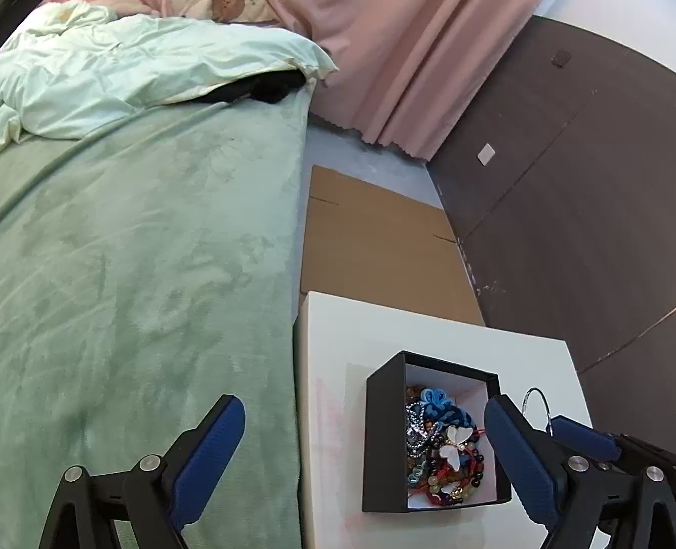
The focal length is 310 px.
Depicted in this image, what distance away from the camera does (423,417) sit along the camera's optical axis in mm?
218

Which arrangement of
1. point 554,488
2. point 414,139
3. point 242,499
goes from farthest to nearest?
1. point 414,139
2. point 242,499
3. point 554,488

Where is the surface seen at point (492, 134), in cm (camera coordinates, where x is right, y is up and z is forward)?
(68.5, 66.1, 119.9)

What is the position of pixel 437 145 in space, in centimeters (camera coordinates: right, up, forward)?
(53.2, 72.2, 155.9)

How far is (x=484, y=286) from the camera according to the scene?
1.10 m

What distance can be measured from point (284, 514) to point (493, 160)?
1.40m

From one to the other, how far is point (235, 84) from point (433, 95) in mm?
1201

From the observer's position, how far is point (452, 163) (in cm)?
147.8

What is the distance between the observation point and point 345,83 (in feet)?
4.24

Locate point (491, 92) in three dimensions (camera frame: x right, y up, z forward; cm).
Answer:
(73.8, 94.5, 124.1)

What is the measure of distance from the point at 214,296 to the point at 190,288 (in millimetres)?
24

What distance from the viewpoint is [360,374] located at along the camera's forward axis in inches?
10.13

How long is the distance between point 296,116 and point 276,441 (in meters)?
0.56

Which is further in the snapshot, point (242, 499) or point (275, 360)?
point (275, 360)

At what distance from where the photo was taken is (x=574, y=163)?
0.77m

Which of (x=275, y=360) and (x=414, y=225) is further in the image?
(x=414, y=225)

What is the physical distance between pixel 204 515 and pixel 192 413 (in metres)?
0.07

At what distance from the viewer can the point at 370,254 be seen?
1.06 metres

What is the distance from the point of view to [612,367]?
21.15 inches

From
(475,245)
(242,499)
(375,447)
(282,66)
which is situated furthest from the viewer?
(475,245)

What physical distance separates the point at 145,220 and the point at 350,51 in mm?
1341

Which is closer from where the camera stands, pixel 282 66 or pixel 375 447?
pixel 375 447

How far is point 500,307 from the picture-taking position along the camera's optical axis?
39.24 inches
